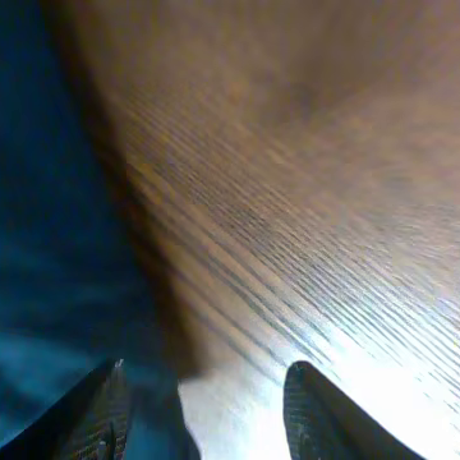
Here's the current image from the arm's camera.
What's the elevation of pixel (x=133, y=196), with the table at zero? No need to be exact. Its height is 0 cm.
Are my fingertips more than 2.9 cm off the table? yes
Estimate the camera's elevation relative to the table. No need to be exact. It's 15 cm up.
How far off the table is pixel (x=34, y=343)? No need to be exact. It's 3 cm up.
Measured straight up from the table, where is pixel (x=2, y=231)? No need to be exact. Its height is 2 cm.
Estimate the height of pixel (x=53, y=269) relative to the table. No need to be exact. It's 2 cm up.
